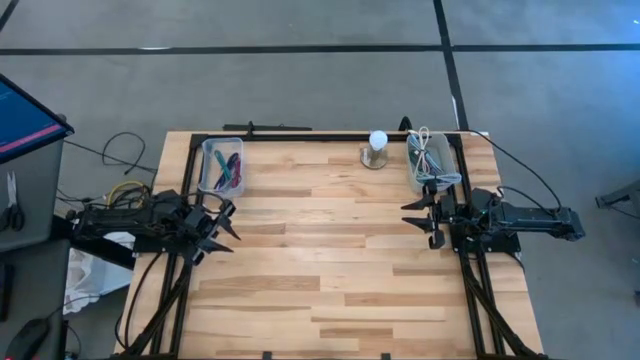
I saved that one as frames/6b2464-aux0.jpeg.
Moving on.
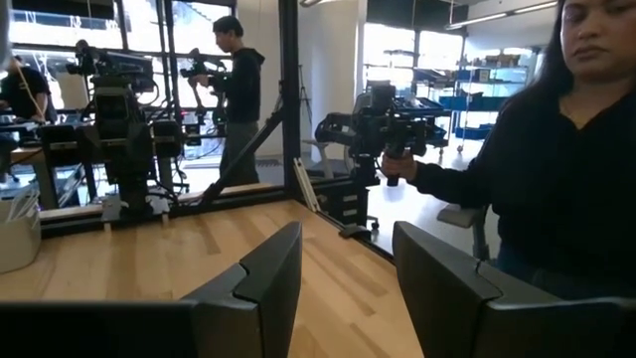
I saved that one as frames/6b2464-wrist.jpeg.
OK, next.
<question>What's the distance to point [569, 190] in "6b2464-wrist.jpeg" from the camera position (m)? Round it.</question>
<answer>0.6</answer>
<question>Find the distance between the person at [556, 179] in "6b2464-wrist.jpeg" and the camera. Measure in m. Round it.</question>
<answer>0.6</answer>
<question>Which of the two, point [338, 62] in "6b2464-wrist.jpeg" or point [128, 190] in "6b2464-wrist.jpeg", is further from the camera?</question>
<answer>point [338, 62] in "6b2464-wrist.jpeg"</answer>
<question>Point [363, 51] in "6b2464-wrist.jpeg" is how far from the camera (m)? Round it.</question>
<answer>4.8</answer>
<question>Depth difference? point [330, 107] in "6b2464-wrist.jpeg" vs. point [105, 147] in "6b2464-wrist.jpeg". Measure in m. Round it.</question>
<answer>4.4</answer>
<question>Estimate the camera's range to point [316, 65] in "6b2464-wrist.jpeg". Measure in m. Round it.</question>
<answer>4.8</answer>
